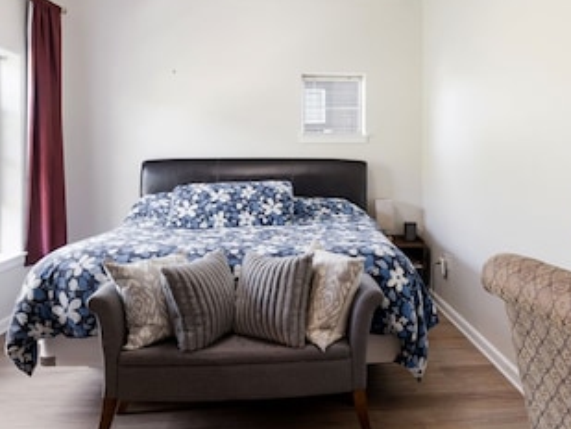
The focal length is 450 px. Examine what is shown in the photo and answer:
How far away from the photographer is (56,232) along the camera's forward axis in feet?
12.5

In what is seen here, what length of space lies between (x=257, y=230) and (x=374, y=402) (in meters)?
1.36

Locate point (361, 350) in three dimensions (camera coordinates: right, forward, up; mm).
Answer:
(350, 2062, -587)

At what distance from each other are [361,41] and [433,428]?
10.5 feet

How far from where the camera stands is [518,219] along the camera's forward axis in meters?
2.44

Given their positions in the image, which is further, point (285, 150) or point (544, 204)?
point (285, 150)

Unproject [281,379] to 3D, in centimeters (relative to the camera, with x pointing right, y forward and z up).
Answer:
(0, 208, -71)

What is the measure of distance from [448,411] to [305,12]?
3.36 meters

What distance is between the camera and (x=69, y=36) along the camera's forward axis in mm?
4075

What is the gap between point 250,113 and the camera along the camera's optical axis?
4125mm

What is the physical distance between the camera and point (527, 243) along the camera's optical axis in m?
2.36

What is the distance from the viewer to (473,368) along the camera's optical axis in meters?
2.71

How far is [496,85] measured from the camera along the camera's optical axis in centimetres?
261

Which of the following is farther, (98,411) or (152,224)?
(152,224)

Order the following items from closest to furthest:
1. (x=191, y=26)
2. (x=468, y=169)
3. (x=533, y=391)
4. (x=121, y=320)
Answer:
(x=533, y=391)
(x=121, y=320)
(x=468, y=169)
(x=191, y=26)

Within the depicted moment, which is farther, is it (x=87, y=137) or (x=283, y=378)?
(x=87, y=137)

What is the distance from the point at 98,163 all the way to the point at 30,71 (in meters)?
0.93

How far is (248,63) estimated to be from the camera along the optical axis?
4.06 meters

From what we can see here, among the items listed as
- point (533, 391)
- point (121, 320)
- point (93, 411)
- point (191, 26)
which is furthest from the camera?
point (191, 26)

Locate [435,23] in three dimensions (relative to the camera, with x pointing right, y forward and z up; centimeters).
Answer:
(132, 368, 168)

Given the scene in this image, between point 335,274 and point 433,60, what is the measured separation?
255cm

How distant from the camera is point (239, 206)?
3.53m

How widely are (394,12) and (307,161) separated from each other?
5.38 ft
